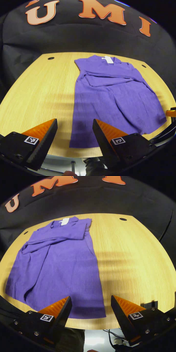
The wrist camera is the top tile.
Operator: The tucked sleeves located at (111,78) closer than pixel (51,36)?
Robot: yes
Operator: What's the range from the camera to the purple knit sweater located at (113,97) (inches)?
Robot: 11.6
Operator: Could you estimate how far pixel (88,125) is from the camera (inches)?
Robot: 8.2
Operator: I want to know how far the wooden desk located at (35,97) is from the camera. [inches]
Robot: 10.3
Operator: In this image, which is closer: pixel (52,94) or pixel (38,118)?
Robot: pixel (38,118)
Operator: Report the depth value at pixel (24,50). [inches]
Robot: 20.6
